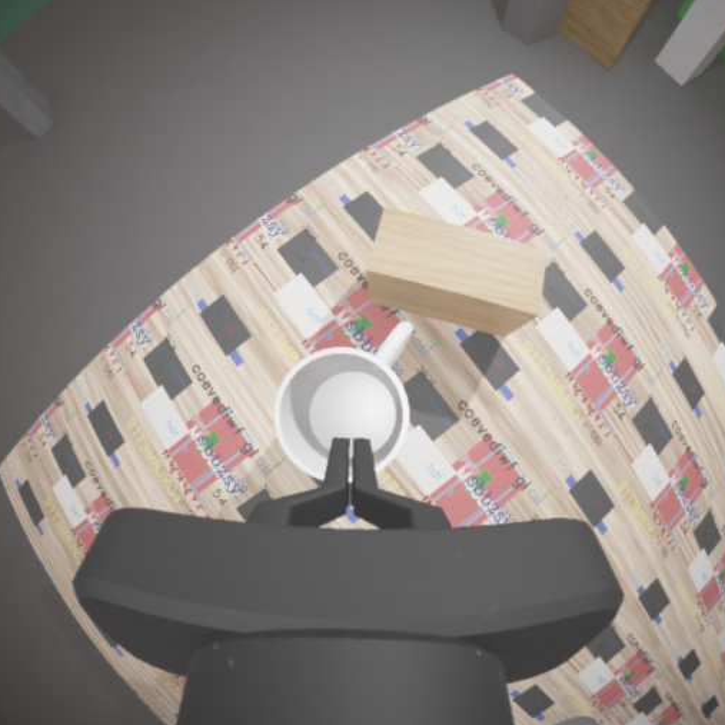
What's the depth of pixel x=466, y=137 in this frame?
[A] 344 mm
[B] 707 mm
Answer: [A] 344 mm
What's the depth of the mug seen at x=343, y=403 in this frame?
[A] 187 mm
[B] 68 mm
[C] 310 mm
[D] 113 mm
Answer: [C] 310 mm
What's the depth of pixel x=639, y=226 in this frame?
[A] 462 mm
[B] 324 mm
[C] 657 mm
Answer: [B] 324 mm
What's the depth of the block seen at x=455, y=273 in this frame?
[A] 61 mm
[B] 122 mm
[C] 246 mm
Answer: [C] 246 mm
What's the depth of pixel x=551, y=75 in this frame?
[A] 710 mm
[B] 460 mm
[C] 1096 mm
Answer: [C] 1096 mm
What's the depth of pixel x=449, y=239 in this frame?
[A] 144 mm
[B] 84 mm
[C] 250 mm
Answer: [C] 250 mm
